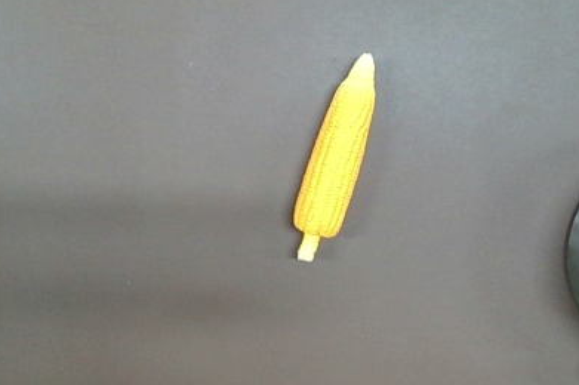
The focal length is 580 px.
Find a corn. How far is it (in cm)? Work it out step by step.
Pixel: (338, 160)
Endpoints: (303, 259), (370, 56)
Size in the image = sqrt((370 - 303)^2 + (259 - 56)^2) = 214 px
Real size ≈ 20.9 cm
Depth = focal length * real size / size in the image = 580 * 20.9 / 214 = 56.6 cm
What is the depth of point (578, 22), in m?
0.554
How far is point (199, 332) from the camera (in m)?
0.641
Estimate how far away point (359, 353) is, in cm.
64.0
